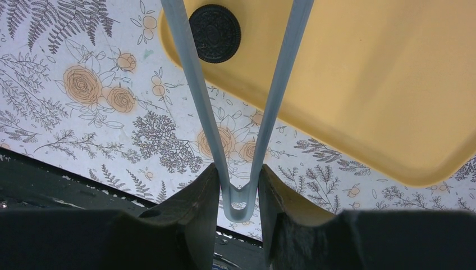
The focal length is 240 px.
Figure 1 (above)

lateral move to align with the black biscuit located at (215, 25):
left by 2.0 cm
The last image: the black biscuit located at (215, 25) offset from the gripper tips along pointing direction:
11.4 cm
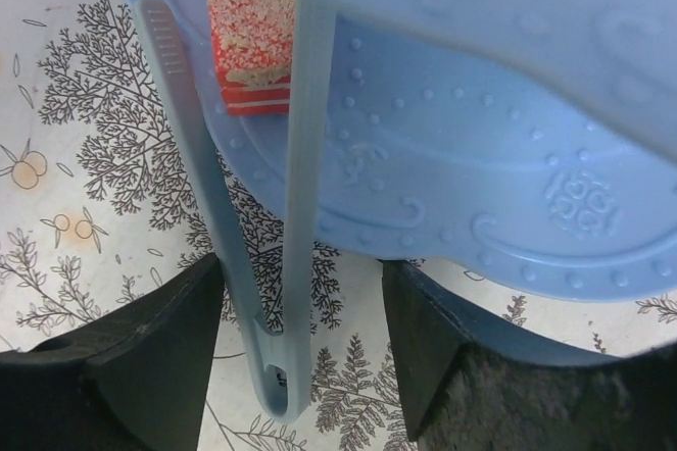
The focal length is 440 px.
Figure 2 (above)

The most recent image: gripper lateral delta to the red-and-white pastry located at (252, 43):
left by 1.2 cm
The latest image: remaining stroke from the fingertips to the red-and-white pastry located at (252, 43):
1.5 cm
